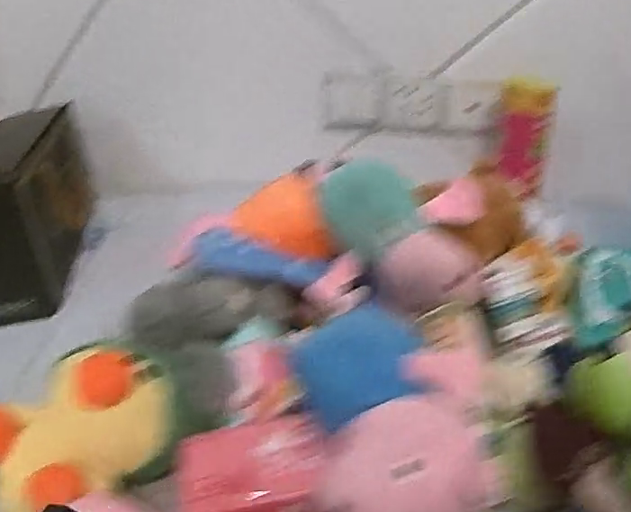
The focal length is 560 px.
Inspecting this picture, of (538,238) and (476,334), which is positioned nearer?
(476,334)

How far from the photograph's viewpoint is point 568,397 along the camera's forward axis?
39.3cm

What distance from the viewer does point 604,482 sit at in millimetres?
291

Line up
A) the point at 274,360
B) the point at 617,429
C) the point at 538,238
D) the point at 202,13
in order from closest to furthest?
the point at 617,429
the point at 274,360
the point at 538,238
the point at 202,13

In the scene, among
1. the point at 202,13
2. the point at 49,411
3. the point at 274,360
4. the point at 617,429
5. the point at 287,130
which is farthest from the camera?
the point at 287,130

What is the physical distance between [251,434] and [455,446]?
0.515ft

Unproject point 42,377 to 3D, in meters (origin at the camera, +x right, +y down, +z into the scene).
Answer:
(-0.279, 0.115, 0.507)

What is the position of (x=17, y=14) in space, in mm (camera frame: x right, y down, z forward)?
(-443, -390, 703)

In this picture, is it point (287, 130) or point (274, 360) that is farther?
point (287, 130)

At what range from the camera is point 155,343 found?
0.45 meters

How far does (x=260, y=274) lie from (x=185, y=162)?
1.312ft

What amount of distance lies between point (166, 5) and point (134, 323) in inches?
19.13

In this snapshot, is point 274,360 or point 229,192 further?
point 229,192

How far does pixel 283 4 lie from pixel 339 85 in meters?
0.14

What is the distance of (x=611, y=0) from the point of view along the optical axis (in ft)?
2.11

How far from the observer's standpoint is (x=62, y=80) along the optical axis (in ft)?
2.51

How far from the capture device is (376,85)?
749 mm

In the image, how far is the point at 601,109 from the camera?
73.1 cm

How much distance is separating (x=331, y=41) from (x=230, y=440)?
0.56 metres

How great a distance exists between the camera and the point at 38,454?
33.3 cm

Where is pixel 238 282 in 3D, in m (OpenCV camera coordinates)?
(-0.067, 0.022, 0.485)

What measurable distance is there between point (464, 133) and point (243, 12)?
1.160ft

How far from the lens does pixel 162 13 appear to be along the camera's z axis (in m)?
0.71
